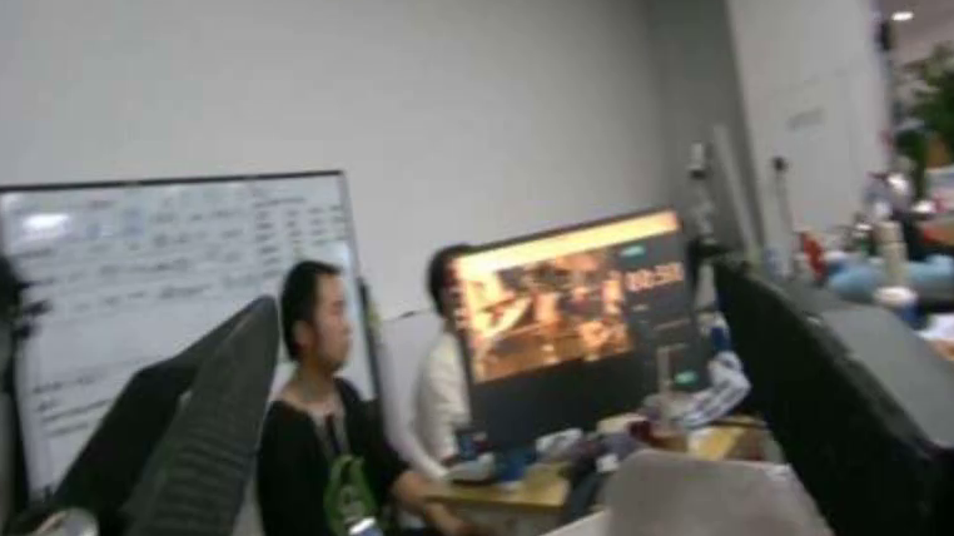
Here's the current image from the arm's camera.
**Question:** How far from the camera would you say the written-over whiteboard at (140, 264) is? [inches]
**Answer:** 89.0 inches

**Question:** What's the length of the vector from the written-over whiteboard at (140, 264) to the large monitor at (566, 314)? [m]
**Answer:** 1.630 metres

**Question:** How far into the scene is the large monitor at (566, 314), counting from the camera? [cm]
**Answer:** 146.4 centimetres

